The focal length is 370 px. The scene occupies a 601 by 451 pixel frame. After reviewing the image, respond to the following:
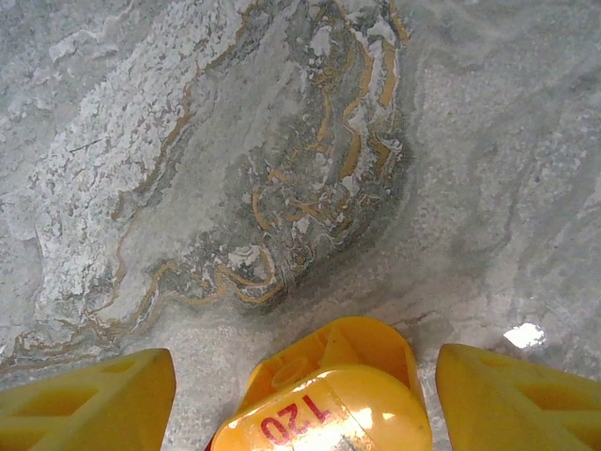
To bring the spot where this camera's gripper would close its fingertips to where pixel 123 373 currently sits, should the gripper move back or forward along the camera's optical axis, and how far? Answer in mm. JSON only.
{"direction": "back", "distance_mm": 17}

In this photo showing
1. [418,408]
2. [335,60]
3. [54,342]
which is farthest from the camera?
[54,342]

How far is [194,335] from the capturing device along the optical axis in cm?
13.3

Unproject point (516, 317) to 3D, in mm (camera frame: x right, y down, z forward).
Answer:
(65, 28, 111)

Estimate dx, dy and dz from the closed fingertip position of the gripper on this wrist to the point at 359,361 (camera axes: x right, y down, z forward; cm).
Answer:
(1.6, 0.4, 1.4)

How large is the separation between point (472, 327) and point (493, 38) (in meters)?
0.08

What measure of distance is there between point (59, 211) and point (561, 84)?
0.555ft

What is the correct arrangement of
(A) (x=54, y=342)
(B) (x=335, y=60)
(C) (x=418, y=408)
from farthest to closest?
(A) (x=54, y=342) → (B) (x=335, y=60) → (C) (x=418, y=408)

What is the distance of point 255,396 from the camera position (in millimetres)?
109

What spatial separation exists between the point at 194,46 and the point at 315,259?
79 mm

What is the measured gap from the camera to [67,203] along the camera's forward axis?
0.444 feet

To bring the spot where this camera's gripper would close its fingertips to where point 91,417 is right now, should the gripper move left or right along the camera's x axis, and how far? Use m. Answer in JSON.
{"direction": "left", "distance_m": 0.036}

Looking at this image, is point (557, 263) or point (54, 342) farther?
point (54, 342)

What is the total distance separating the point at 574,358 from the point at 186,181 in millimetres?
134

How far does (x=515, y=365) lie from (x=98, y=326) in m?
0.14

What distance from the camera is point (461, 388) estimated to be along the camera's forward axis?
0.263 ft

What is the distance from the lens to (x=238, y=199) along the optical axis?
0.400 feet

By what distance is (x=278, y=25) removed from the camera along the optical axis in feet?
0.36

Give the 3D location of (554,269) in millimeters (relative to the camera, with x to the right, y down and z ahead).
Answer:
(74, 13, 106)

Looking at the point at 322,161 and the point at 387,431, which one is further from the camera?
the point at 322,161

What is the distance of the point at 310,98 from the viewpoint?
0.369 feet

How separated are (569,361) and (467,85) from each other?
8.8 cm

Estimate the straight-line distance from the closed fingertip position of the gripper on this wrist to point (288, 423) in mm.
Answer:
16

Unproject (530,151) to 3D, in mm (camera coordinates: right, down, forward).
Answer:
(65, -21, 103)

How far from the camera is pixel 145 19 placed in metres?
0.12

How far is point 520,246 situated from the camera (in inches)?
4.22
